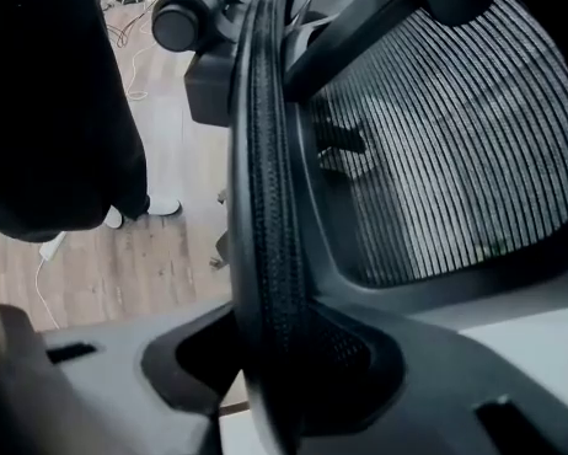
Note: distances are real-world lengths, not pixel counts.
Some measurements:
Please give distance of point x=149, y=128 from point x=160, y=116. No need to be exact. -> 0.12 meters
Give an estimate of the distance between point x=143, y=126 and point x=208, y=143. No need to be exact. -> 0.46 meters
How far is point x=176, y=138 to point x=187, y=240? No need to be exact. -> 0.64 meters
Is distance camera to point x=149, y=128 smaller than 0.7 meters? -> no
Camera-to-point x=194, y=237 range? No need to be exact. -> 0.94 meters
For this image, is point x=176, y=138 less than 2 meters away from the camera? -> yes
